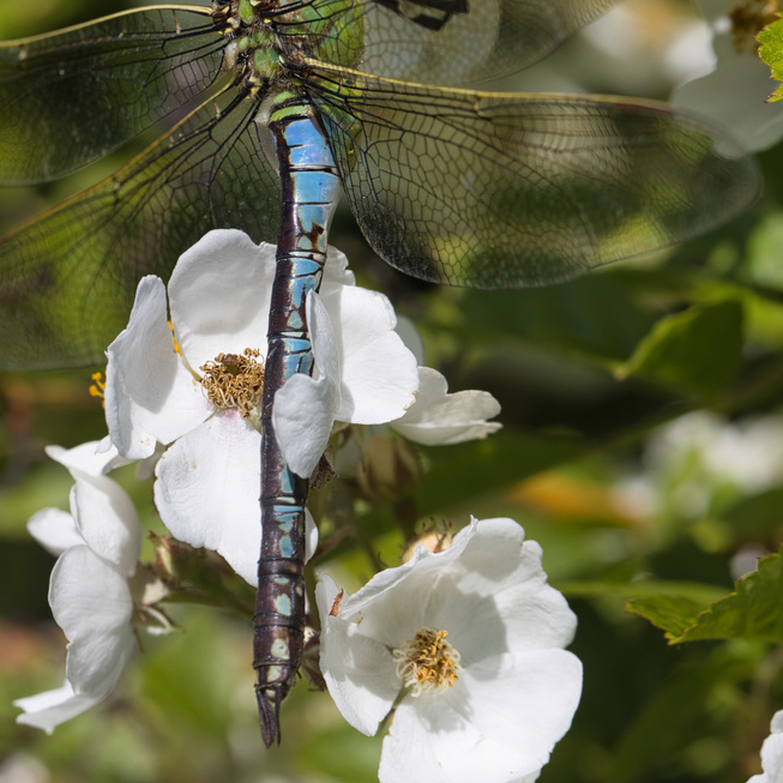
> How far from the camera would you say the dragonfly seen at <302, 140> is?
1: 18 centimetres
2: 9 centimetres
1
